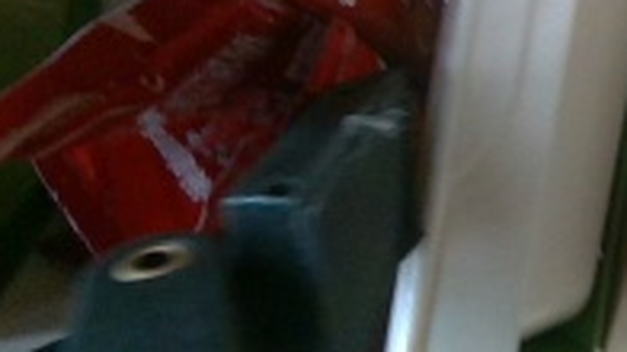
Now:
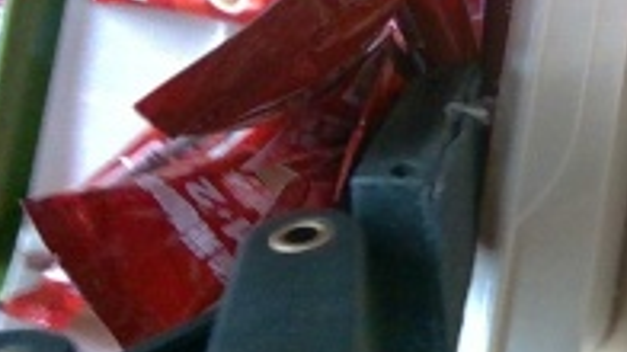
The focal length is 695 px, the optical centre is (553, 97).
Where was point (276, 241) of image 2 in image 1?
on the gripper
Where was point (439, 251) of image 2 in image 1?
on the gripper
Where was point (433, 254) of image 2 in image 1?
on the gripper
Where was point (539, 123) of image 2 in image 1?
moved
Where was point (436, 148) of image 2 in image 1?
on the gripper
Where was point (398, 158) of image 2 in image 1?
on the gripper
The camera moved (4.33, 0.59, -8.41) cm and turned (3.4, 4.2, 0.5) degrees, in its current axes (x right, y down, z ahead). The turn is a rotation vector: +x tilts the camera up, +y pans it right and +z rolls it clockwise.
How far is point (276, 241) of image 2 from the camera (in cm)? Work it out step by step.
In image 1: it moves with the camera, so can't triangulate
Depth by eye ≈ 6.9 cm
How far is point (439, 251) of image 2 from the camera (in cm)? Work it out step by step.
In image 1: it moves with the camera, so can't triangulate
Depth by eye ≈ 7.2 cm
